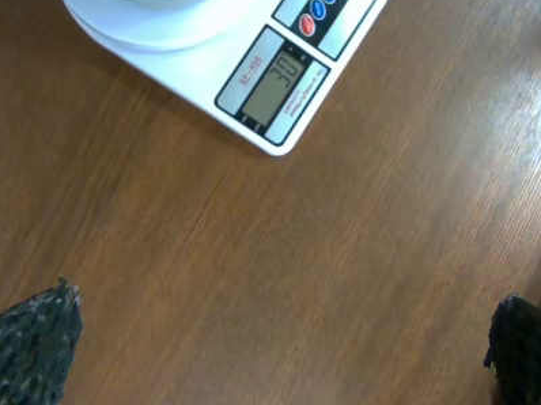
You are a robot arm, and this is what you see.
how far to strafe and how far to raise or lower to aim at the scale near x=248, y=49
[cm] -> left: 3 centimeters and up: 1 centimeter
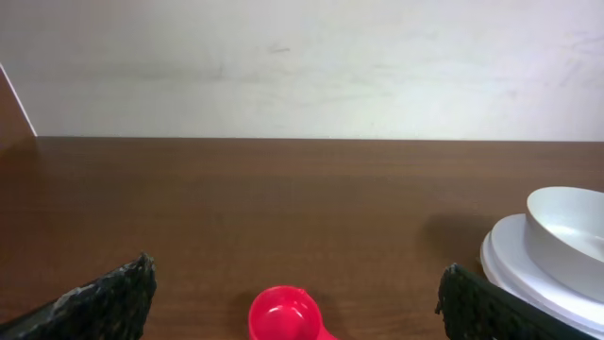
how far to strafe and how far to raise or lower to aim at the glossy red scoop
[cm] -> left: 1 centimeter and down: 16 centimeters
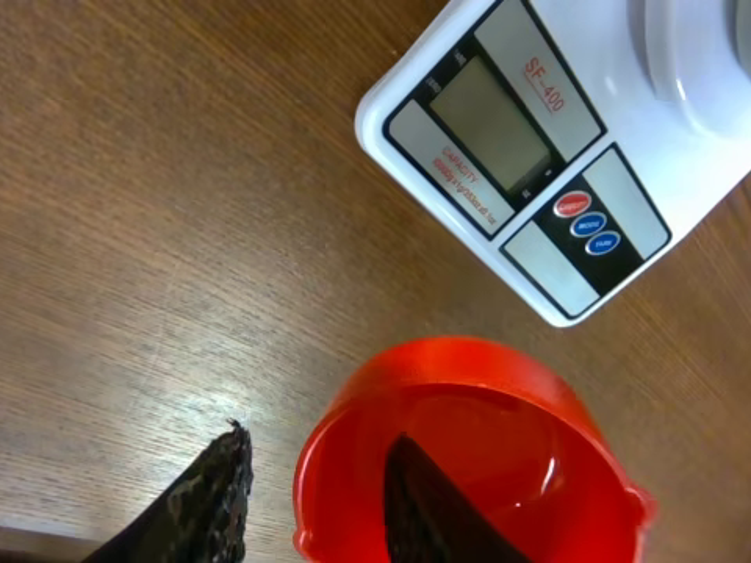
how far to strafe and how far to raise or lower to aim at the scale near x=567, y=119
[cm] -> right: 8 centimeters and up: 5 centimeters
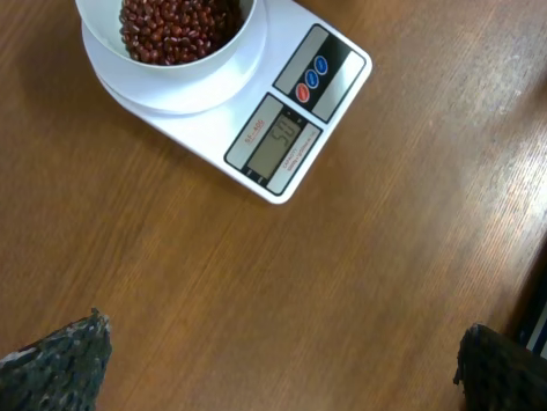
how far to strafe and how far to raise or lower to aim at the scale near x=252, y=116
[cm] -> left: 3 centimeters and up: 1 centimeter
